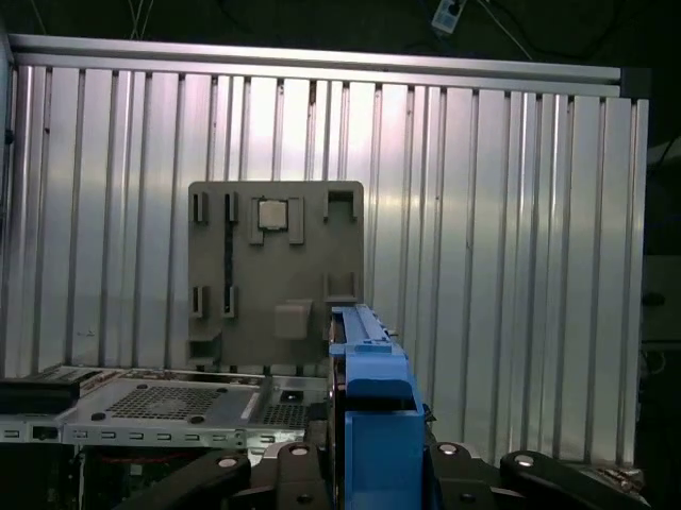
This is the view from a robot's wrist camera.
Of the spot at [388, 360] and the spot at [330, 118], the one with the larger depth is the spot at [330, 118].
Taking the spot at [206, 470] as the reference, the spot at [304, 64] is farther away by forty centimetres.
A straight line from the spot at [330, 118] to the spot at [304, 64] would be seven centimetres long.
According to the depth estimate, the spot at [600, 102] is fifty-two centimetres from the camera.
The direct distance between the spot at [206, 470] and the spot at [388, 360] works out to six centimetres.
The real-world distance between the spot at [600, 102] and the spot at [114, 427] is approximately sixty-three centimetres.
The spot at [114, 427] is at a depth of thirty-three centimetres.
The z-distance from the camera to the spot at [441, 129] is fifty-two centimetres.
